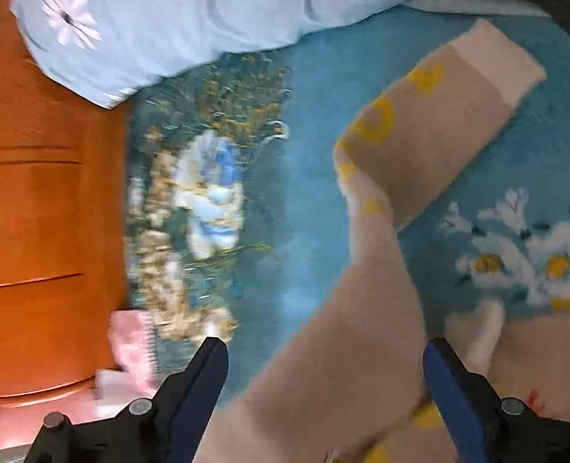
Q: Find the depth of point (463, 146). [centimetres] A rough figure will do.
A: It's 23 centimetres away.
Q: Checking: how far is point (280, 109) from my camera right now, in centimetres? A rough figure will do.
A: It's roughly 37 centimetres from the lens.
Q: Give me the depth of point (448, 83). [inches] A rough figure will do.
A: Roughly 9 inches from the viewpoint.
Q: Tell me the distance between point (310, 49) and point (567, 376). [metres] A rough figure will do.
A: About 0.43 metres.
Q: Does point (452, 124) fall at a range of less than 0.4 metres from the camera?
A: yes
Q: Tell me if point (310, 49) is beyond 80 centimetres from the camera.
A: no
